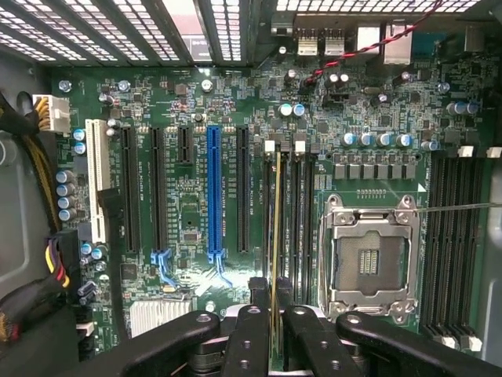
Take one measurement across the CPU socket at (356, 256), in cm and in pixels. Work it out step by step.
Actual span: about 7.7 cm
Edges: (318, 255), (417, 259)
Apparent span = sqrt((417 - 318)^2 + (259 - 255)^2) = 99 px
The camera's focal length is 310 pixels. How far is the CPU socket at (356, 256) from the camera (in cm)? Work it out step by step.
Distance from the camera = focal length * actual span / apparent span = 310 * 7.7 / 99 = 24.1 cm
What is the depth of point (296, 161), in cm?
22.4
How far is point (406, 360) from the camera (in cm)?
8.4
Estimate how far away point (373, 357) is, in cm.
9.5
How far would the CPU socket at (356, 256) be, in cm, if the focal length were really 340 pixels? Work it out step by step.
Distance from the camera = focal length * actual span / apparent span = 340 * 7.7 / 99 = 26.4 cm
